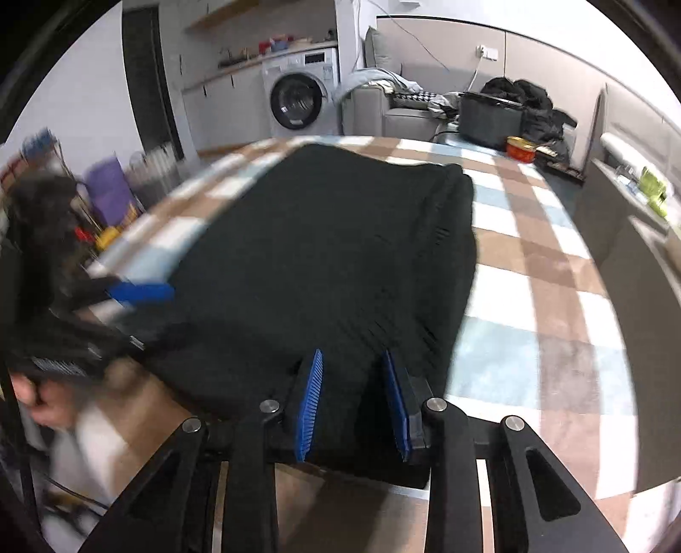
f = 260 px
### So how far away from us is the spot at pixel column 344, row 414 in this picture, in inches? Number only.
4.8

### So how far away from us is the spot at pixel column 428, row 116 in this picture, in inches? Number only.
54.2

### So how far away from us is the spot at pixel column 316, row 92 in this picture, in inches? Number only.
64.7

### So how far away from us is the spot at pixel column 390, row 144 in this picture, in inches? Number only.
19.4

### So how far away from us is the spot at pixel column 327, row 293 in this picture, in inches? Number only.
6.5

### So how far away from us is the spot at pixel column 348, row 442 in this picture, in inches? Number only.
4.5

